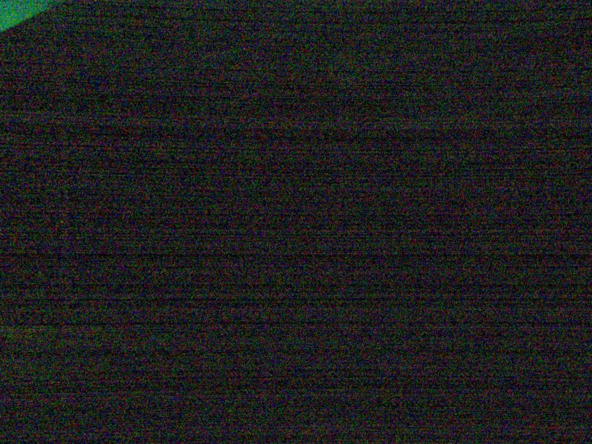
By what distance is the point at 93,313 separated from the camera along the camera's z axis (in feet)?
52.8

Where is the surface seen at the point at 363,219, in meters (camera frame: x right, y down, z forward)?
(2.38, -0.08, 19.64)

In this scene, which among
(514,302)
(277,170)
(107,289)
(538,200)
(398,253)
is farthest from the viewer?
(277,170)

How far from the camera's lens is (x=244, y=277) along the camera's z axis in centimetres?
1500

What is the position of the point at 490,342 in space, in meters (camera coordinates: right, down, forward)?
(3.12, 1.86, 8.65)

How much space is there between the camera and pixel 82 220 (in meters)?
40.0

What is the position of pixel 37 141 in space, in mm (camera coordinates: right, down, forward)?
(-10087, -2987, 24559)

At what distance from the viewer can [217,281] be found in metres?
14.8

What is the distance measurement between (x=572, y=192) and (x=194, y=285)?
10.5 meters

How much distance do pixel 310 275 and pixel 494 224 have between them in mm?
5990

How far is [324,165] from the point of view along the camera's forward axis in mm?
22509

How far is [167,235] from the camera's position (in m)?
28.2

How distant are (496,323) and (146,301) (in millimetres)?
9931

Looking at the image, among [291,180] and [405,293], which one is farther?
[291,180]

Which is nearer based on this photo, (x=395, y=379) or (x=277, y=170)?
(x=395, y=379)

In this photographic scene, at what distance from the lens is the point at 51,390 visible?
27.6ft

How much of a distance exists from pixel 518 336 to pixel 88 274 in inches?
608

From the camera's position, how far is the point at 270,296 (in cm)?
1310

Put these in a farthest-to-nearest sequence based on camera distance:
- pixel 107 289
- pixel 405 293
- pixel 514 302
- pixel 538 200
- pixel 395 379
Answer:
pixel 107 289 → pixel 538 200 → pixel 405 293 → pixel 514 302 → pixel 395 379

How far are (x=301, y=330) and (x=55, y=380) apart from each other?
439 centimetres

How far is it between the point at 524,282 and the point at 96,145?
20778 mm

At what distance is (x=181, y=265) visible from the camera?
1774 centimetres

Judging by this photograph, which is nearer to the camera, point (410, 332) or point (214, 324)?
point (410, 332)
